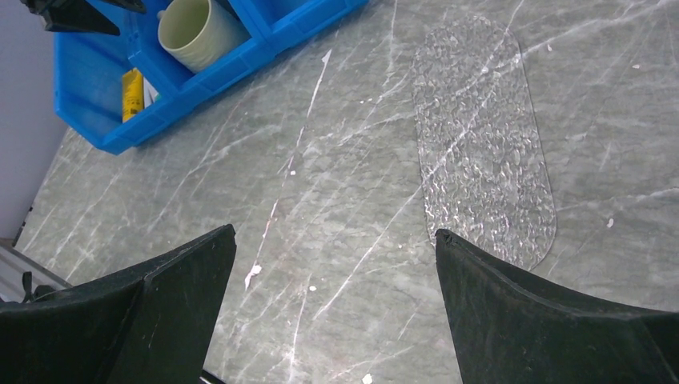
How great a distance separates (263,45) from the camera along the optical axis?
1.460 ft

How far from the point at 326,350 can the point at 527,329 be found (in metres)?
0.33

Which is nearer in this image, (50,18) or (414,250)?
(414,250)

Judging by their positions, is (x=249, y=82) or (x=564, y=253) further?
(x=249, y=82)

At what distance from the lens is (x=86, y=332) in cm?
6.5

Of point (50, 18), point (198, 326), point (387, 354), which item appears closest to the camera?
point (198, 326)

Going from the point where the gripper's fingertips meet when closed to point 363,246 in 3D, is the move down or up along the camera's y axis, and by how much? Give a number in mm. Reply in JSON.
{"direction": "down", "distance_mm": 41}

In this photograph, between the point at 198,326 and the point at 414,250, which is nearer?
the point at 198,326

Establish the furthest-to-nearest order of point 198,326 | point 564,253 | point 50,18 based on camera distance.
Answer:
point 50,18
point 564,253
point 198,326

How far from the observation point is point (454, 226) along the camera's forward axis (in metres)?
0.35

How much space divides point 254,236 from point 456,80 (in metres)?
0.30

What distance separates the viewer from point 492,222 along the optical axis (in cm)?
33.4

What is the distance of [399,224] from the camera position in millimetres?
368

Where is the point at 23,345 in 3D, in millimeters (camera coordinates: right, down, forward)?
(-50, 24, 54)

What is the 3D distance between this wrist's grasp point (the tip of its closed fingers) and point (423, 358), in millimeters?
238

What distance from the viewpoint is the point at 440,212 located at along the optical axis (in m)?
0.35

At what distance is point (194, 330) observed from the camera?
0.363 ft

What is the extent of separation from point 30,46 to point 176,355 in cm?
80.2

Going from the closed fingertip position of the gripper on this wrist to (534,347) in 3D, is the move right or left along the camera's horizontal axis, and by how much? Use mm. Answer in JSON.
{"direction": "right", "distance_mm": 44}

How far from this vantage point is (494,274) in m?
0.09

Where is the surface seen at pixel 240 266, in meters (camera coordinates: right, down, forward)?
(-0.130, 0.094, 0.427)

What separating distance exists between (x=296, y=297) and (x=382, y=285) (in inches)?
3.96

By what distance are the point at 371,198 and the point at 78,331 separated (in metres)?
0.33

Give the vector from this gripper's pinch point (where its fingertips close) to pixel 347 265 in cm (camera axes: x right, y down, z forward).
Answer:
(0.8, 6.2, 22.8)

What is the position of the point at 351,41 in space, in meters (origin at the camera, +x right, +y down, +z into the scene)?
(0.008, -0.197, 0.456)

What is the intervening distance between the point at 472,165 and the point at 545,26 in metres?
0.17

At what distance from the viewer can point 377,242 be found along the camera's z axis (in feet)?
1.22
